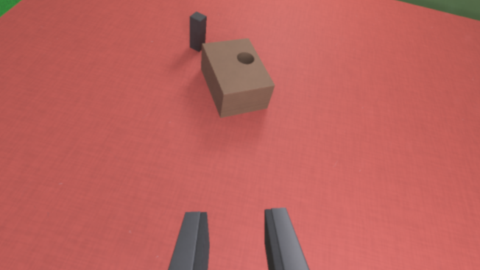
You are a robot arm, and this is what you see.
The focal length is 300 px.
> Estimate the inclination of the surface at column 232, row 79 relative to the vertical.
Roughly 90 degrees.
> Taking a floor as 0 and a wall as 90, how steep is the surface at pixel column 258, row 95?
Roughly 90 degrees.
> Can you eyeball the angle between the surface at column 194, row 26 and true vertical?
Roughly 0 degrees.
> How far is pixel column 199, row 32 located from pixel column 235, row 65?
Roughly 3.8 in.
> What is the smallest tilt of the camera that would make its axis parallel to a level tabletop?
Roughly 55 degrees.
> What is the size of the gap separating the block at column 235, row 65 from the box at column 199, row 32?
Roughly 1.5 in.
